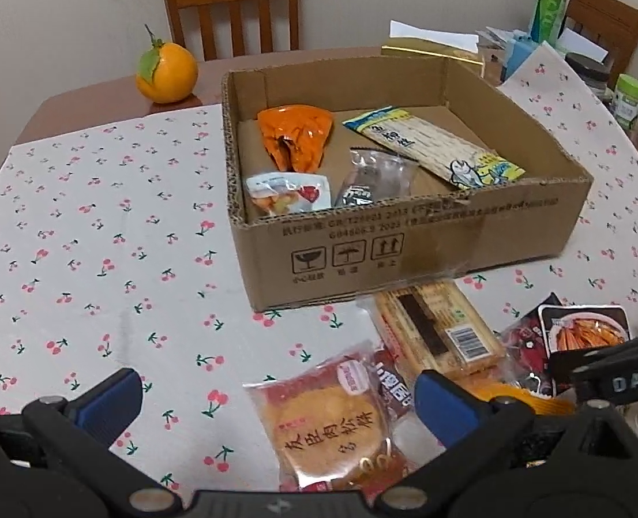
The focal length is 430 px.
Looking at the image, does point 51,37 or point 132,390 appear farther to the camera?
point 51,37

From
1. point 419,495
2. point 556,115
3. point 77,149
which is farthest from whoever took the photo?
point 556,115

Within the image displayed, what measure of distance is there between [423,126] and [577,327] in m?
0.24

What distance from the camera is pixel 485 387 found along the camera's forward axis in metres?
0.22

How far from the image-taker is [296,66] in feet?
1.35

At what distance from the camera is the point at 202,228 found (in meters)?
0.34

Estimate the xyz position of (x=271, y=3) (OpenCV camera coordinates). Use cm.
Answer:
(-11.9, -73.9, 108.1)

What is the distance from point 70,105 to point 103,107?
75mm

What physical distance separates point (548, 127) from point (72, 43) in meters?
1.27

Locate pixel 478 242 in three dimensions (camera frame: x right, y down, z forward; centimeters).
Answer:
(10.8, -1.1, 27.6)

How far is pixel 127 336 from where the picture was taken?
262 mm

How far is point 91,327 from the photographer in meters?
0.26

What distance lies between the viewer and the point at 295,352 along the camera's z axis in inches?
10.20

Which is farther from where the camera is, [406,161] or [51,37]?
[51,37]

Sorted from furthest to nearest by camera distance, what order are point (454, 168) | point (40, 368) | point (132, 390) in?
point (454, 168), point (40, 368), point (132, 390)

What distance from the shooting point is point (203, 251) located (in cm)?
31.7

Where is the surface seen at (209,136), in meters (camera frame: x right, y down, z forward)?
(-0.116, -0.132, 0.439)

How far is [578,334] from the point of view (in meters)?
0.24

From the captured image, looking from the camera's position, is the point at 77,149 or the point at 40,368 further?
the point at 77,149

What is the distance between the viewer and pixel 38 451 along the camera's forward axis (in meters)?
0.07

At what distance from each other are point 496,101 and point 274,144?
0.709 feet

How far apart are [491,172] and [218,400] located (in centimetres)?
27.2

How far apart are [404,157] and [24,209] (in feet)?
1.22
